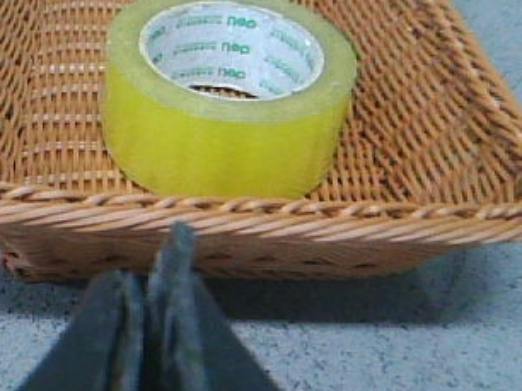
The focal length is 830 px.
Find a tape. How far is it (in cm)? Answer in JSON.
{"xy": [227, 81], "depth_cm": 41.9}
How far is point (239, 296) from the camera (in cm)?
33.7
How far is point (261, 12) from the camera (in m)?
0.392
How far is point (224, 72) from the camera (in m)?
0.415
